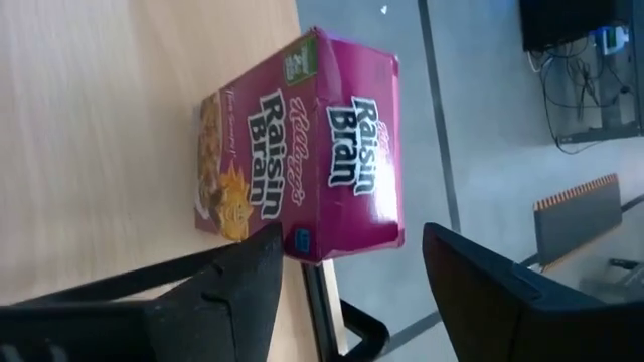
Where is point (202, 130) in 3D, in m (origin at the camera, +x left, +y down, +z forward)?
(0.073, -0.029, 0.188)

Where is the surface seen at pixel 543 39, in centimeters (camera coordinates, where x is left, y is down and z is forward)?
(-145.5, -95.8, 218.1)

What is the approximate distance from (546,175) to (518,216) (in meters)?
0.495

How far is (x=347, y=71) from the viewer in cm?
10.7

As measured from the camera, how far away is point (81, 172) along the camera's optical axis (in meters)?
0.164

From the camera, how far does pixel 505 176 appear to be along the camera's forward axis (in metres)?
2.146

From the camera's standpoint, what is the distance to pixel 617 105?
8.592 ft

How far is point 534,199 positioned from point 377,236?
2677mm

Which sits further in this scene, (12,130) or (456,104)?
(456,104)

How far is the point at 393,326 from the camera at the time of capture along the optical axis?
1.543 metres

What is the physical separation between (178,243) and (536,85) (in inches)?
110.44

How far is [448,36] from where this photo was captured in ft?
6.047

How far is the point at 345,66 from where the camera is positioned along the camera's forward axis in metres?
0.107

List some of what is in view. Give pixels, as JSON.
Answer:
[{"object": "magenta cereal box", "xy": [302, 152]}]

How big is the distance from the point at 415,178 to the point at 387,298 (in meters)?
0.610

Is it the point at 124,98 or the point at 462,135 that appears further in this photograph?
the point at 462,135

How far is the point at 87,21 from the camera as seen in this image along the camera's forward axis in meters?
0.167

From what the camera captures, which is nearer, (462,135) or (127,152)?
(127,152)
